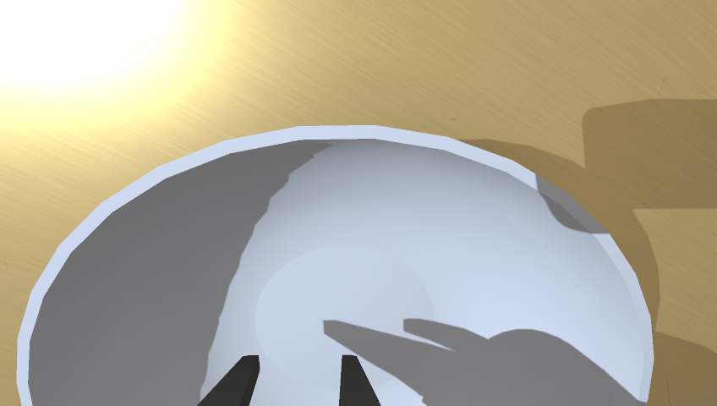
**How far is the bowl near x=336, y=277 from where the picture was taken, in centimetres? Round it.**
15 centimetres.

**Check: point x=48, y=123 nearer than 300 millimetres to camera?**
Yes.

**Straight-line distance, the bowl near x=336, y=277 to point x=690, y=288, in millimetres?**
158 millimetres.

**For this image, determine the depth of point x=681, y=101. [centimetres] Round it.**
13 centimetres.

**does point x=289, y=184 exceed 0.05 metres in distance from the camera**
Yes.

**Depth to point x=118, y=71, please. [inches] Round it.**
5 inches.

